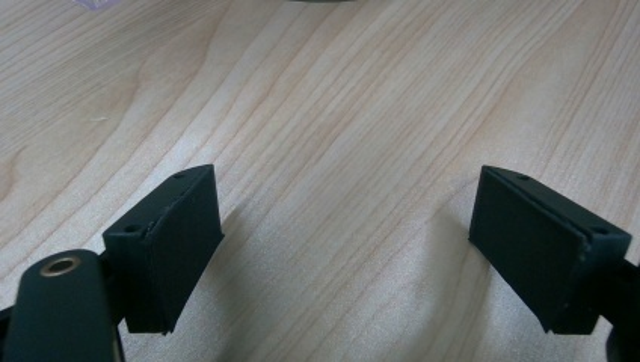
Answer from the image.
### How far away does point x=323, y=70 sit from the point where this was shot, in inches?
5.3

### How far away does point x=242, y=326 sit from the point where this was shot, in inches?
3.6

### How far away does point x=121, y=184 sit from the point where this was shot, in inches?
4.4

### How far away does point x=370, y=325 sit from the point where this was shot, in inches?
3.6

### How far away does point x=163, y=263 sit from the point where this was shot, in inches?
2.6

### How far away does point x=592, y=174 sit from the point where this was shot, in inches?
4.5

